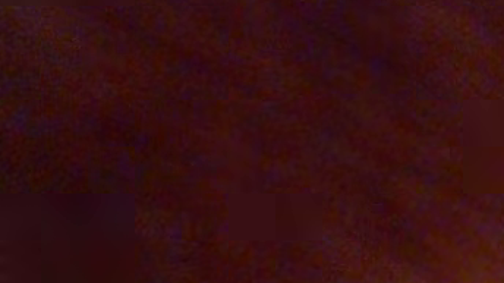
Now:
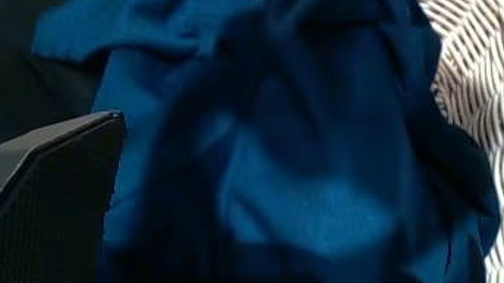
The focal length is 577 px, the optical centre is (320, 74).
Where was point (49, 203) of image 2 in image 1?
on the gripper
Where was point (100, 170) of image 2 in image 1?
on the gripper
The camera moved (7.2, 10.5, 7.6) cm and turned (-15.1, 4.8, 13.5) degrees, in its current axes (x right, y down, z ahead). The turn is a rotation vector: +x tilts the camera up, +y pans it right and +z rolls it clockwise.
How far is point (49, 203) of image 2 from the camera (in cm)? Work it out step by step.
In image 1: it moves with the camera, so can't triangulate
Depth by eye ≈ 7.7 cm
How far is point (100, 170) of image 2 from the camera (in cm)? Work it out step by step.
In image 1: it moves with the camera, so can't triangulate
Depth by eye ≈ 9.3 cm
